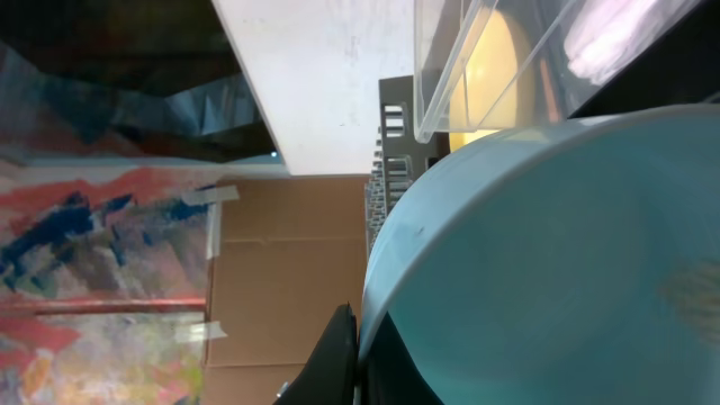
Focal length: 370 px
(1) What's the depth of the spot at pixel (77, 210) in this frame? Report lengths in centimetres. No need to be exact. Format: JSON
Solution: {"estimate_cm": 118}
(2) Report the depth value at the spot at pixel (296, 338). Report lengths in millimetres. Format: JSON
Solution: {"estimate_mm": 1117}
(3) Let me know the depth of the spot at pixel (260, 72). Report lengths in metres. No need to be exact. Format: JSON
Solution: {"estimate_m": 0.74}
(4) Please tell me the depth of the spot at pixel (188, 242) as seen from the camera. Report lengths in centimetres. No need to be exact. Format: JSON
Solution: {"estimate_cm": 118}
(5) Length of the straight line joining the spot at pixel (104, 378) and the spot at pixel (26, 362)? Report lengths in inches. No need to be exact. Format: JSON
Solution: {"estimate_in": 9}
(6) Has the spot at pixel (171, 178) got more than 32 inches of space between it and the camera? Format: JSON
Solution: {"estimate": true}
